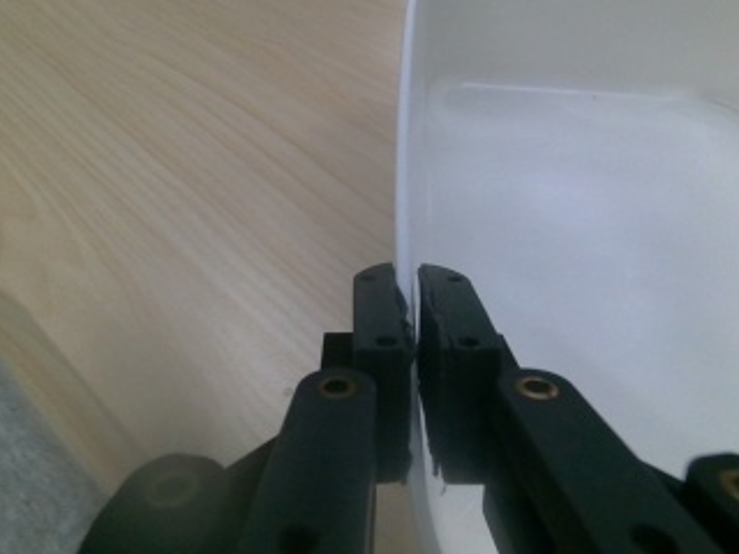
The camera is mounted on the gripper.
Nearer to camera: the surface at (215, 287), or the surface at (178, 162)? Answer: The surface at (215, 287), I think.
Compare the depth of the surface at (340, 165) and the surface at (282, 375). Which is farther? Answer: Probably the surface at (340, 165).
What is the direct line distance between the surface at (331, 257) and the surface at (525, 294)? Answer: 8.2 centimeters
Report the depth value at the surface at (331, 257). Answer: About 21.5 centimeters from the camera.
